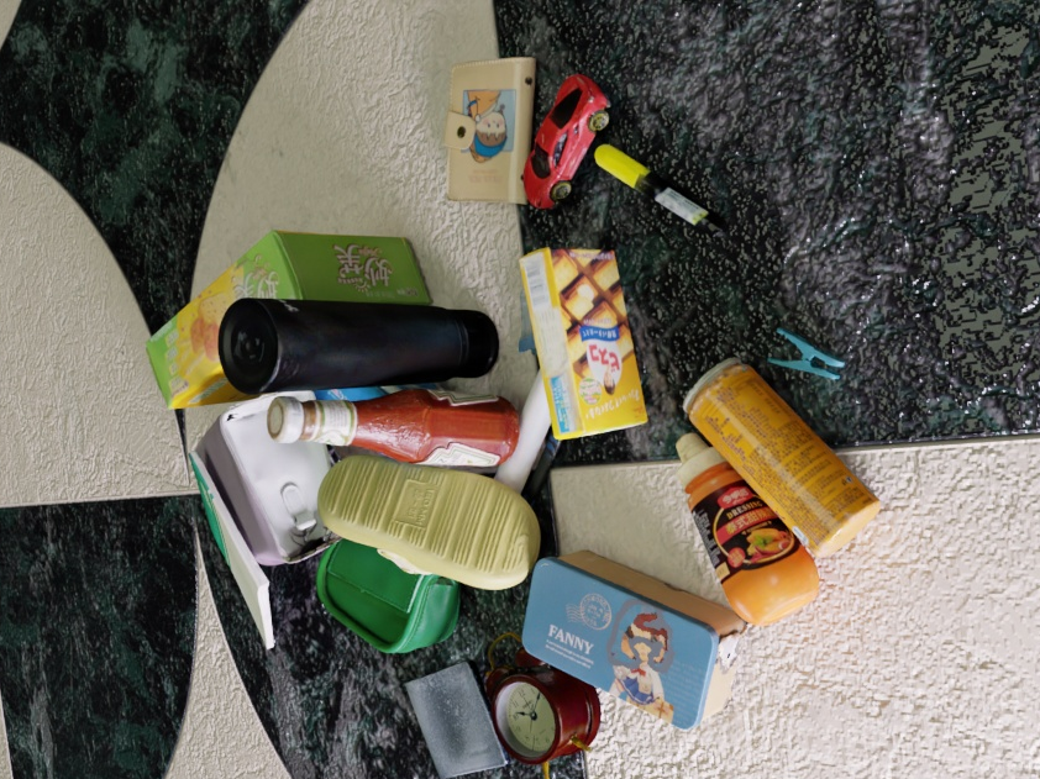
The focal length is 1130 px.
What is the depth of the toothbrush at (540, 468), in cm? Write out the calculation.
Edge pixels: (555, 438), (527, 499)
Physical span across the view ≈ 5.5 cm
Span in the image = √((555 − 527)² + (499 − 438)²) = 67 px
Distance from the camera = focal length × physical span ÷ span in the image = 1130 × 5.5 ÷ 67 = 92.8 cm
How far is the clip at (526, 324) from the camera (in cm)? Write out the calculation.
Edge pixels: (520, 290), (520, 352)
Physical span across the view ≈ 5.1 cm
Span in the image = 352 − 290 = 62 px
Distance from the camera = focal length × physical span ÷ span in the image = 1130 × 5.1 ÷ 62 = 93.0 cm
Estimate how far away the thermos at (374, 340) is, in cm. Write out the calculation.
Edge pixels: (218, 346), (498, 346)
Physical span across the view ≈ 22.0 cm
Span in the image = 498 − 218 = 280 px
Distance from the camera = focal length × physical span ÷ span in the image = 1130 × 22.0 ÷ 280 = 88.8 cm
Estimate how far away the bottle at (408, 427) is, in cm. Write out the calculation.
Edge pixels: (268, 410), (518, 437)
Physical span across the view ≈ 19.5 cm
Span in the image = √((518 − 268)² + (437 − 410)²) = 251 px
Distance from the camera = focal length × physical span ÷ span in the image = 1130 × 19.5 ÷ 251 = 87.8 cm
